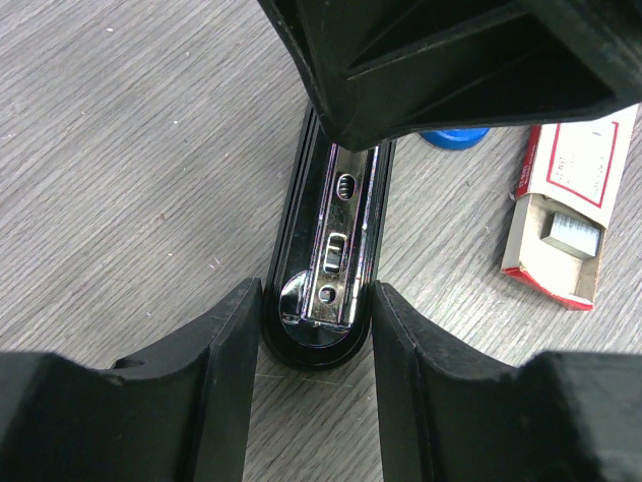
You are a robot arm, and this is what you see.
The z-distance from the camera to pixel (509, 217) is 170 mm.
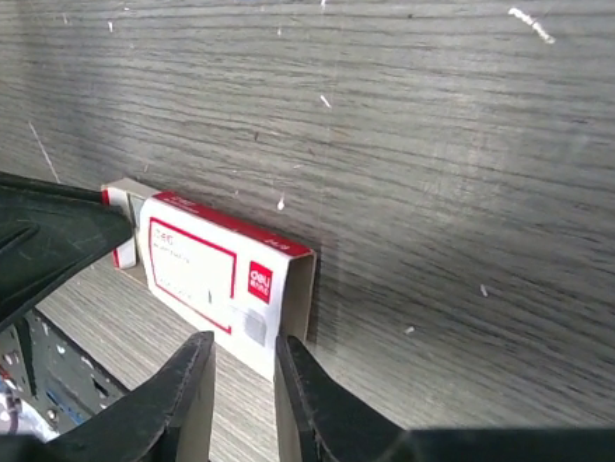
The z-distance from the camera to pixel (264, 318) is 151 mm.
